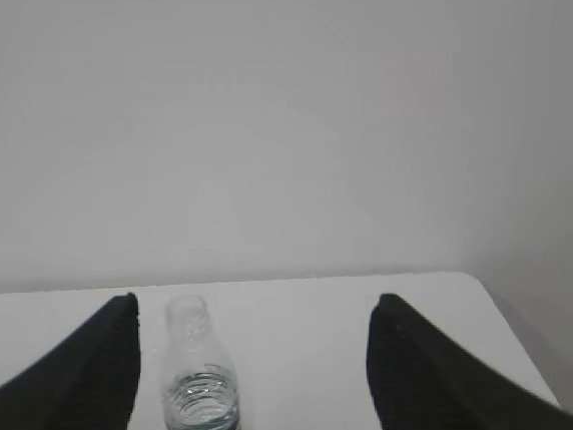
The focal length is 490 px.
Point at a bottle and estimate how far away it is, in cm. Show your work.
Position in the image: (200, 399)
Opposite edges: (162, 388), (236, 379)
Size in the image = √((236 − 162)² + (388 − 379)²) = 75 px
Actual size ≈ 5.4 cm
Depth = focal length × actual size / size in the image = 490 × 5.4 / 75 = 35.3 cm
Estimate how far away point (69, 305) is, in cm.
62.9
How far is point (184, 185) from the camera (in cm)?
61.4
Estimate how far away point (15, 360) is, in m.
0.544
